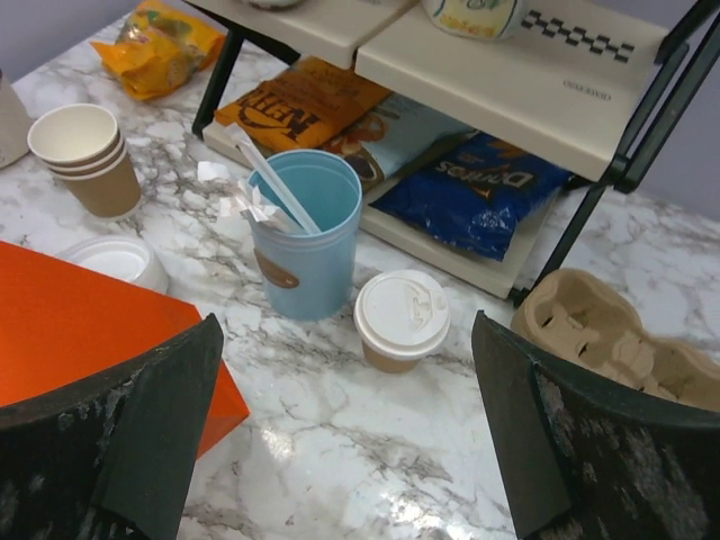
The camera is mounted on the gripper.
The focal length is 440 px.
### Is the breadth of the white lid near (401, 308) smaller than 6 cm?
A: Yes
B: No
B

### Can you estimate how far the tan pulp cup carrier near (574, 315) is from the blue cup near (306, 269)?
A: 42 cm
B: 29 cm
B

